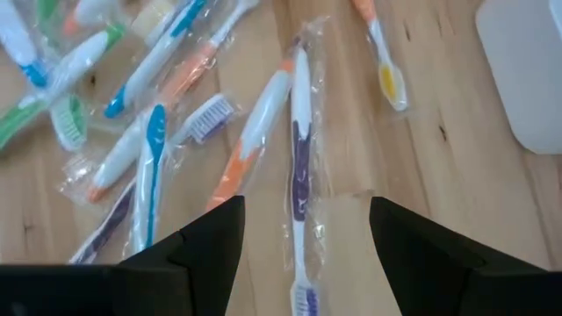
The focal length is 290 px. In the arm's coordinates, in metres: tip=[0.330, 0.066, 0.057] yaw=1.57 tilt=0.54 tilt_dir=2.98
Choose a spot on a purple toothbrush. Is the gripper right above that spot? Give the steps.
Purple toothbrush: at (299, 167)
Spot straight below the gripper: (287, 207)
Offset right in the picture ≈ 0.008 m
Offset up in the picture ≈ 0.026 m
Picture right, in the arm's axes = (cos(yaw), sin(yaw)) = (cos(1.57), sin(1.57)) = (0.001, 1.000)
Picture up, in the arm's axes = (-sin(yaw), cos(yaw)) = (-1.000, 0.001)
Move = offset right × picture right + offset up × picture up = 0.008 × (0.001, 1.000) + 0.026 × (-1.000, 0.001) = (-0.026, 0.008) m
Target = tip + move = (0.330, 0.066) + (-0.026, 0.008) = (0.304, 0.074) m
Distance to move = √((-0.026)² + 0.008²) = 0.027 m
Lined up (within 0.02 m)? 0.027 ≥ 0.02, so no
